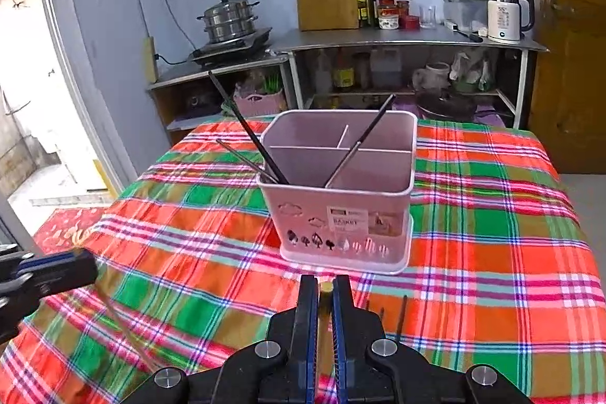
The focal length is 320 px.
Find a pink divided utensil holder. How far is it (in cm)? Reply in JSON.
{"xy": [356, 225], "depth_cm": 30.4}
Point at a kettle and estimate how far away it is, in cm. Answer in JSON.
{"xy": [504, 1], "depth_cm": 93.5}
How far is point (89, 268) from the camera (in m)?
0.15
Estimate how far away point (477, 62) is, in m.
1.39
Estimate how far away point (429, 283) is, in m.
0.31
